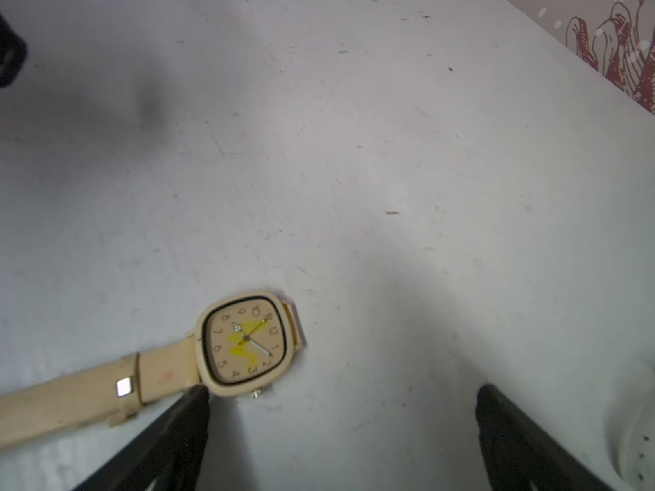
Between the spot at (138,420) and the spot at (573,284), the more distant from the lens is the spot at (573,284).
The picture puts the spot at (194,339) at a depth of 10 cm.
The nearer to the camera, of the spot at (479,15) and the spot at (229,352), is the spot at (229,352).
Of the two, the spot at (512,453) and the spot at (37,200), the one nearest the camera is the spot at (512,453).
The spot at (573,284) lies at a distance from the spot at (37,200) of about 28 cm.
